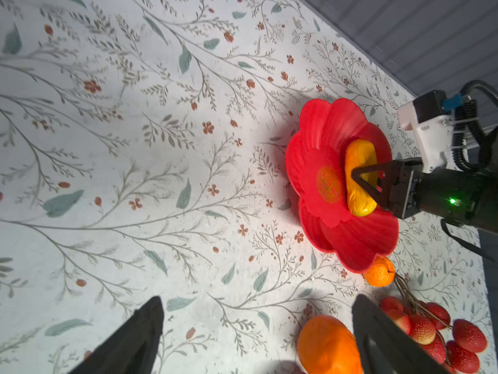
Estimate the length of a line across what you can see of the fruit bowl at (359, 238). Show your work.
Real size ~ 23.6 cm
Edge pixels: (333, 103), (349, 270)
Size in pixels = sqrt((349 - 333)**2 + (270 - 103)**2) = 168 px
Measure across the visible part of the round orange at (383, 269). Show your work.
Real size ~ 4.9 cm
Edge pixels: (371, 285), (390, 261)
Size in pixels = sqrt((390 - 371)**2 + (285 - 261)**2) = 31 px
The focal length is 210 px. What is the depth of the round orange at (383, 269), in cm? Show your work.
Depth = focal length * real size / size in pixels = 210 * 4.9 / 31 = 33.2 cm
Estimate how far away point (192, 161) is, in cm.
26.1
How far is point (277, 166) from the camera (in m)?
0.321
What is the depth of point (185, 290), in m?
0.232
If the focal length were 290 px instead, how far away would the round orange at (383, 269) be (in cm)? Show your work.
Depth = focal length * real size / size in pixels = 290 * 4.9 / 31 = 45.8 cm
